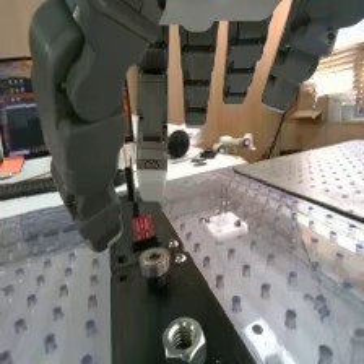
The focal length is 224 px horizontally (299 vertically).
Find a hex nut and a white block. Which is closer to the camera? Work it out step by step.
Hex nut: pixel (184, 340), depth: about 10.8 cm
White block: pixel (226, 226), depth: about 24.1 cm
Comparison: 10.8 < 24.1
Answer: hex nut
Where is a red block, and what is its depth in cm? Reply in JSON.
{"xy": [143, 228], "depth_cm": 22.3}
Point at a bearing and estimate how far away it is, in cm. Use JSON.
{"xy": [155, 264], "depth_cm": 16.2}
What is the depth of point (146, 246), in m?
0.219
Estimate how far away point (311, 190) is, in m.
0.325
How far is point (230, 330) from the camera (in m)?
0.127
